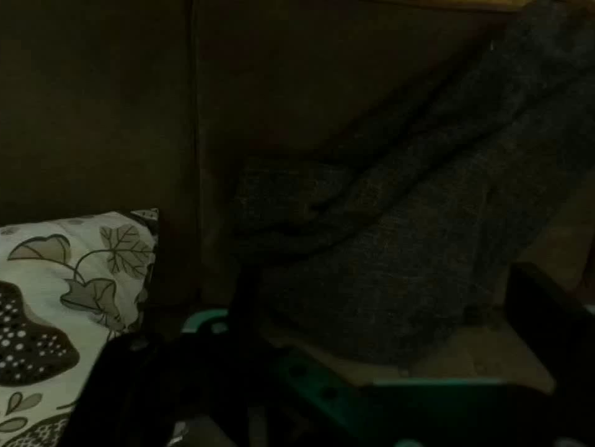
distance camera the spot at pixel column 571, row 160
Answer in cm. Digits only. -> 72.2
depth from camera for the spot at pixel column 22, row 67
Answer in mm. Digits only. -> 613
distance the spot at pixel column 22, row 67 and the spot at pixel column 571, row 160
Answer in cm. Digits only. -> 81.9
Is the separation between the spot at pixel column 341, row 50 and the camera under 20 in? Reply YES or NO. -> NO.
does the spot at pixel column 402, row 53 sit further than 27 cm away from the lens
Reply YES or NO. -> YES.
